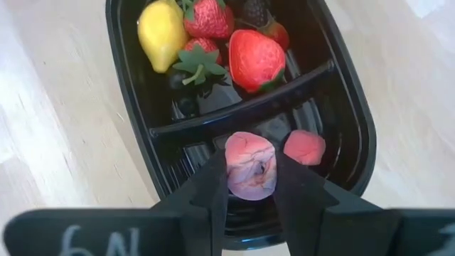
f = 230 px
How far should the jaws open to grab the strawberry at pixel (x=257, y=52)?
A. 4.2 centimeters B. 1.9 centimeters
A. 4.2 centimeters
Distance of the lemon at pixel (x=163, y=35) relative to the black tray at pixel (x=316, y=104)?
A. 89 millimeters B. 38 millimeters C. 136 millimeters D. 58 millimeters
C. 136 millimeters
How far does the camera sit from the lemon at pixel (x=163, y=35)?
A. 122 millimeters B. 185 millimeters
B. 185 millimeters
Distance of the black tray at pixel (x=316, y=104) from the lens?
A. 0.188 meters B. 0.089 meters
A. 0.188 meters
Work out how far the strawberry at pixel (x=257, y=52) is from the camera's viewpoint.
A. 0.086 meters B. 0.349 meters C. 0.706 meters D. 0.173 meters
D. 0.173 meters
